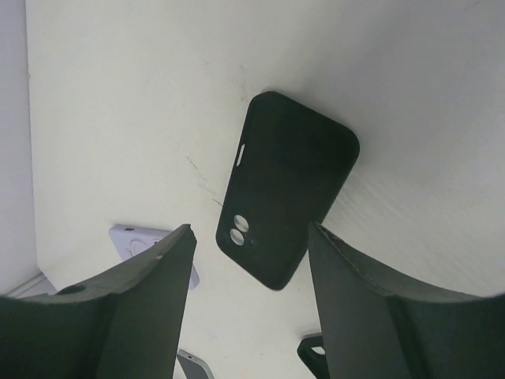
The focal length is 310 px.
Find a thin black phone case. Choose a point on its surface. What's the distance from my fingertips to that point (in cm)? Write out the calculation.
Where the fingertips would meet: at (250, 230), depth ≈ 14.9 cm
Thin black phone case: at (297, 155), depth ≈ 19.7 cm
Ahead = object depth - fingertip depth = 19.7 - 14.9 = 4.8 cm
Right of the fingertips ≈ 2.9 cm
Down from the fingertips ≈ -4.2 cm
Distance = √(ahead² + right² + down²) = √(4.8² + 2.9² + (-4.2)²) = 7.0 cm
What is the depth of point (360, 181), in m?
0.189
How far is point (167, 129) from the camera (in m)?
0.268
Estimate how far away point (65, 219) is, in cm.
53.1
